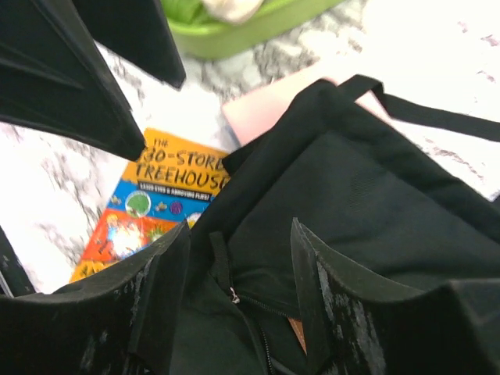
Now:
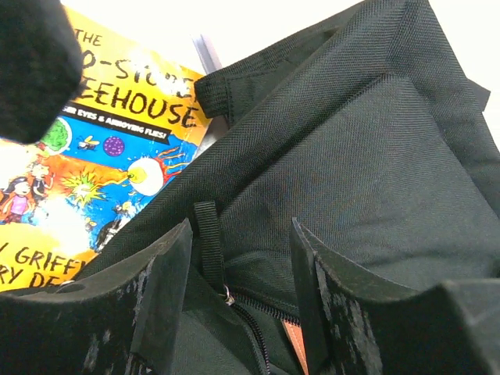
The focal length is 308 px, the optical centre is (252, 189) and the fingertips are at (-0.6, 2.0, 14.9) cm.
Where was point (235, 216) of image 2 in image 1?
[239, 241]
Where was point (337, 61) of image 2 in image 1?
[288, 127]
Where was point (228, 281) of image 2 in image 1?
[235, 286]
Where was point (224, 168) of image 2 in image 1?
[229, 205]
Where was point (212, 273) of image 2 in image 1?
[223, 281]
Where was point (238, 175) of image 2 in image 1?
[238, 210]
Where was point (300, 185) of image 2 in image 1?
[281, 213]
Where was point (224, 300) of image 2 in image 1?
[231, 300]
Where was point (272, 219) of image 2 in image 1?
[266, 242]
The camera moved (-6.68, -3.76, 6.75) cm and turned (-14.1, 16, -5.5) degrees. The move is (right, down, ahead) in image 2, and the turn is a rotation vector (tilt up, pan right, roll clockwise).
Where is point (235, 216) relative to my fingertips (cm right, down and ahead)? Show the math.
Same point in image 1: (239, 241)
Lens distortion: small
Corrected for the turn = (239, 241) rotated by (14.1, -16, 5.5) degrees = (148, 159)
Disparity in x = 148 − 235 = -87 px
Pixels from centre = 148 − 252 = -104 px
Depth = (focal length × move right − pixels from centre × move ahead) ÷ disparity = (308 × (-6.68) − (-104) × 6.75) ÷ (-87) = (-2057.44 − (-702)) ÷ (-87) = -1355.44 ÷ (-87) = 15.6 cm
Right of the camera = (x − centre x) × depth ÷ focal length = (235 − 252) × 15.6 ÷ 308 = -0.9 cm
Down from the camera = (y − centre y) × depth ÷ focal length = (216 − 189) × 15.6 ÷ 308 = 1.4 cm
Offset = (right, down, depth) − fingertips = (-0.9, 1.4, 15.6) − (-0.6, 2.0, 14.9) = (-0.3, -0.6, 0.7) cm
Between the fingers? maybe
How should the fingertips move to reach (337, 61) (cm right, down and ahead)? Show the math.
Same point in image 1: (288, 127)
Lens distortion: small
Corrected for the turn = (288, 127) rotated by (14.1, -16, 5.5) degrees = (211, 41)
Disparity in x = 211 − 337 = -126 px
Pixels from centre = 211 − 252 = -41 px
Depth = (focal length × move right − pixels from centre × move ahead) ÷ disparity = (308 × (-6.68) − (-41) × 6.75) ÷ (-126) = (-2057.44 − (-276.75)) ÷ (-126) = -1780.69 ÷ (-126) = 14.1 cm
Right of the camera = (x − centre x) × depth ÷ focal length = (337 − 252) × 14.1 ÷ 308 = 3.9 cm
Down from the camera = (y − centre y) × depth ÷ focal length = (61 − 189) × 14.1 ÷ 308 = -5.9 cm
Offset = (right, down, depth) − fingertips = (3.9, -5.9, 14.1) − (-0.6, 2.0, 14.9) = (4.5, -7.9, -0.8) cm
Between the fingers? no
